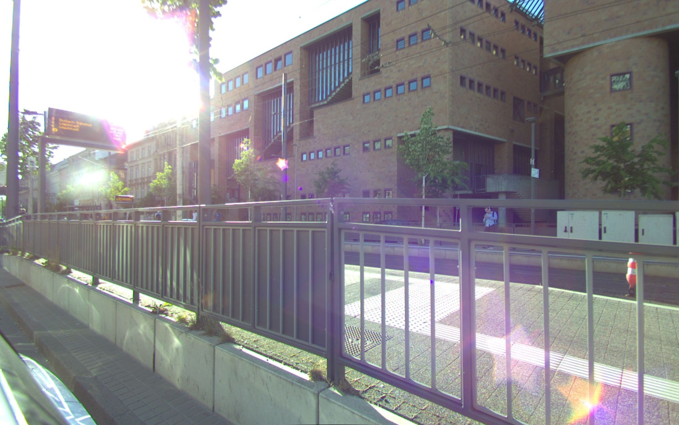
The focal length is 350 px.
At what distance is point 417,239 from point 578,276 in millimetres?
7654

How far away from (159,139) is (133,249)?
66.9 m

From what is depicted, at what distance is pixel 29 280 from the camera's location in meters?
6.97

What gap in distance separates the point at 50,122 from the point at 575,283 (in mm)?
12149

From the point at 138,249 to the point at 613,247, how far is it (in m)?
13.0

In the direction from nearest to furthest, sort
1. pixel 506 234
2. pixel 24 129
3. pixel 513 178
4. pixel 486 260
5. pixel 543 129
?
pixel 486 260, pixel 506 234, pixel 24 129, pixel 513 178, pixel 543 129

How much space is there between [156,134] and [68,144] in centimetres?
6103

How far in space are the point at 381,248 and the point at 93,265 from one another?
10.1 m

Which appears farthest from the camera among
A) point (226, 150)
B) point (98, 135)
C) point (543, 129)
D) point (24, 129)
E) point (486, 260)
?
point (226, 150)

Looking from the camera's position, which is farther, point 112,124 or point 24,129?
point 24,129

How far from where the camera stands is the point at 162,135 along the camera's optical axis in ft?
201

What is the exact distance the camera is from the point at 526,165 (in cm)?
3703

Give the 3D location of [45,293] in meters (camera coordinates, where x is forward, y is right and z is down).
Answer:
(5.91, -4.83, 1.33)

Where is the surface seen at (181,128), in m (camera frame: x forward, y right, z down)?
(5.76, -2.49, -1.32)

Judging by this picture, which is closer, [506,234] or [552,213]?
[506,234]

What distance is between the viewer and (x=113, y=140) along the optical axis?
9.06m

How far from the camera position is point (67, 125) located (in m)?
8.31

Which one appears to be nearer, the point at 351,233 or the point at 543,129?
the point at 351,233

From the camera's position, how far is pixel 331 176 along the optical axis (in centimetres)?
3163

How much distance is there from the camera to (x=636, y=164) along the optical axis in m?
18.3

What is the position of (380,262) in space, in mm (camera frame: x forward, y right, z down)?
(11351, 1485, 1586)

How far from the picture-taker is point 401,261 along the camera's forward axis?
39.2 feet

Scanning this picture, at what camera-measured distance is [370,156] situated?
32.3 metres
